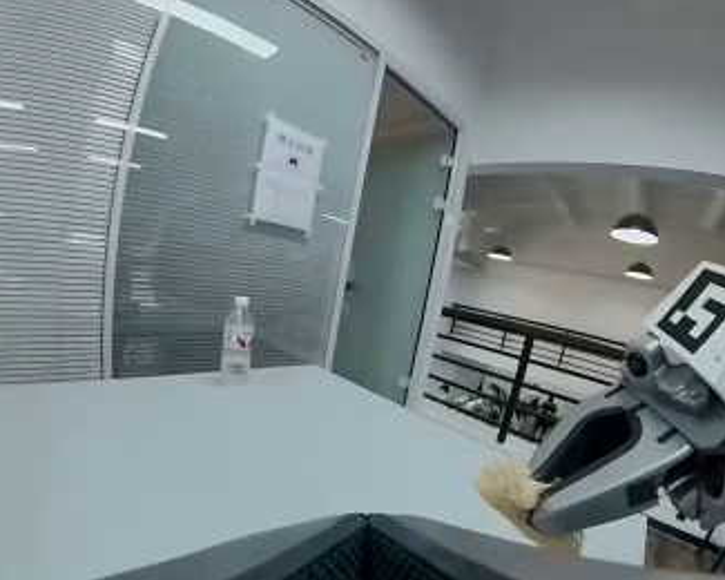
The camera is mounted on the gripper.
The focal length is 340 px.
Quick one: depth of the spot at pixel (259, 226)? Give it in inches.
approximately 53.8 inches

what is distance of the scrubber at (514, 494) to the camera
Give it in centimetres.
approximately 16.1 centimetres

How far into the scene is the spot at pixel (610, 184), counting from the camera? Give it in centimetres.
approximately 223.8 centimetres

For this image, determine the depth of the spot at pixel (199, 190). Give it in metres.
approximately 1.170 metres

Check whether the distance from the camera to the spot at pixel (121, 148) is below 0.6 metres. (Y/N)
N

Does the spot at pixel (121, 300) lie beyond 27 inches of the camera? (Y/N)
Y

